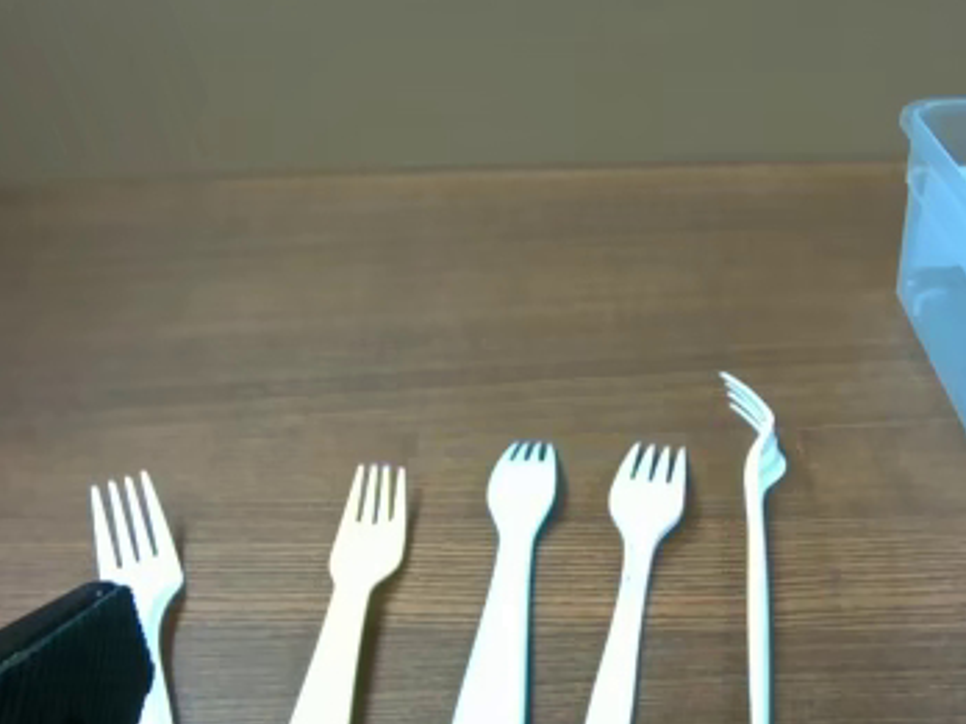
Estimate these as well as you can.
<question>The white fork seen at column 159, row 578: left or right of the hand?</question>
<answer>Left</answer>
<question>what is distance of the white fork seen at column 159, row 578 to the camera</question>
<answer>32.0 centimetres</answer>
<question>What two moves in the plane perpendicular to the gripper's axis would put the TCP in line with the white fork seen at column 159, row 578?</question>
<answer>14.8 centimetres to the left; 15.6 centimetres down</answer>
